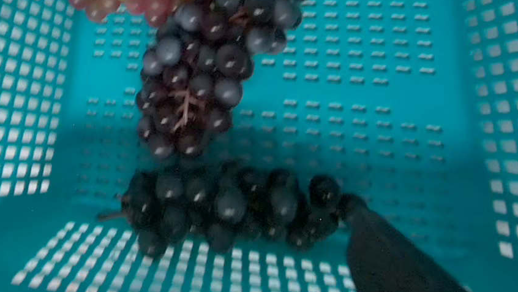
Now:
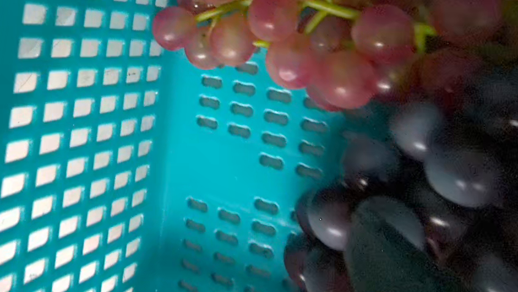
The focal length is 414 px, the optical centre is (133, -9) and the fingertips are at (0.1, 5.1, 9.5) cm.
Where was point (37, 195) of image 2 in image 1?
[5, 75]
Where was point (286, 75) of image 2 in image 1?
[137, 8]
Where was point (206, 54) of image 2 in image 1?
[97, 11]
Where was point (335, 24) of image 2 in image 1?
out of view
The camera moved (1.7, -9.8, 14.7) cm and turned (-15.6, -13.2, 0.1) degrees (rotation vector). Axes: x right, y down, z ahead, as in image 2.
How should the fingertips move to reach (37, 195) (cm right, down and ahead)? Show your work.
In image 1: (5, 75)
Lens distortion: small
Without the rotation = (5, 75) rotated by (15.6, 13.2, -0.1) degrees = (106, -40)
Shift in y = -40 - 195 = -235 px
Pixels from centre = -40 - (-9) = -31 px
Depth = (focal length * move down - pixels from centre * move ahead) / shift = (414 * (-9.8) - (-31) * 14.7) / (-235) = (-4057.2 - (-455.7)) / (-235) = -3601.5 / (-235) = 15.3 cm
Right of the camera ≈ -3.6 cm
Down from the camera ≈ 7.0 cm
From the fingertips = (right, down, depth) - fingertips = (-3.6, 7.0, 15.3) - (0.1, 5.1, 9.5) = (-3.7, 1.9, 5.8) cm
Would closing now pinch that exact spot? no
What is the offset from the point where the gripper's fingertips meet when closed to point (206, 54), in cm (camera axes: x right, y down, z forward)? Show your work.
In image 1: (97, 11)
Lens distortion: small
Without the rotation = (97, 11) rotated by (15.6, 13.2, -0.1) degrees = (194, -104)
Shift in y = -104 - 54 = -158 px
Pixels from centre = -104 - (-9) = -95 px
Depth = (focal length * move down - pixels from centre * move ahead) / shift = (414 * (-9.8) - (-95) * 14.7) / (-158) = (-4057.2 - (-1396.5)) / (-158) = -2660.7 / (-158) = 16.8 cm
Right of the camera ≈ 3.0 cm
Down from the camera ≈ 2.4 cm
From the fingertips = (right, down, depth) - fingertips = (3.0, 2.4, 16.8) - (0.1, 5.1, 9.5) = (2.9, -2.7, 7.3) cm
Would closing now pinch that exact spot? no
